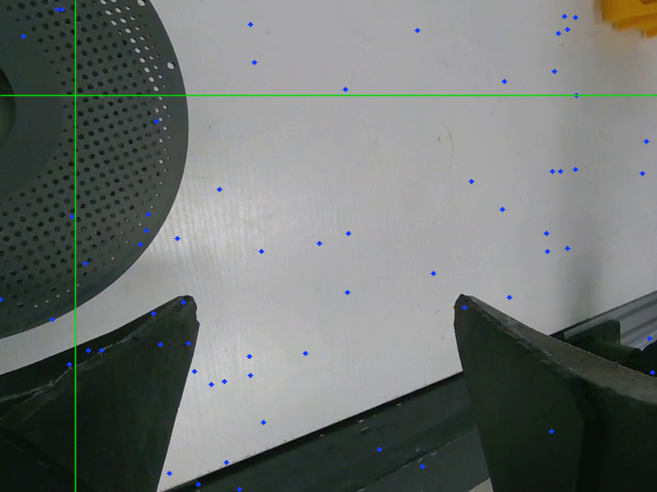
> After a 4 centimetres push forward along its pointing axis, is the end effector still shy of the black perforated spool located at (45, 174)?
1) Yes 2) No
1
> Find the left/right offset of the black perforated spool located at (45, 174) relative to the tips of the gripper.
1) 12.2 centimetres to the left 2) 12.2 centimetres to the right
1
